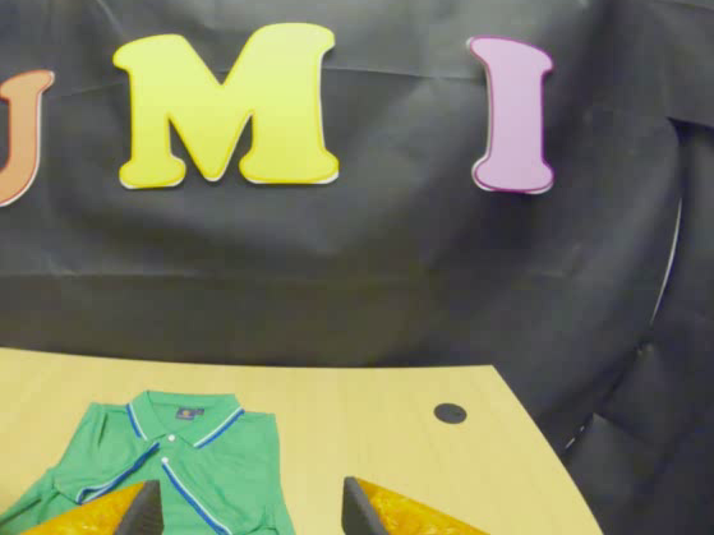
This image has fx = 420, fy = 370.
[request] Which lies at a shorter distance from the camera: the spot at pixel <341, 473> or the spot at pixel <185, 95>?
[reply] The spot at pixel <341, 473>, by the look of it.
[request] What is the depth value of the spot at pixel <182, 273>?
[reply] Looks like 63.2 centimeters.
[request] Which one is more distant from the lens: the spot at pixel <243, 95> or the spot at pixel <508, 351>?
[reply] It's the spot at pixel <508, 351>.
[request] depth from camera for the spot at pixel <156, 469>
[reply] Looks like 40.9 centimeters.
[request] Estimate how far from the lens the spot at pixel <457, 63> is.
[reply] It's about 59.2 centimeters away.
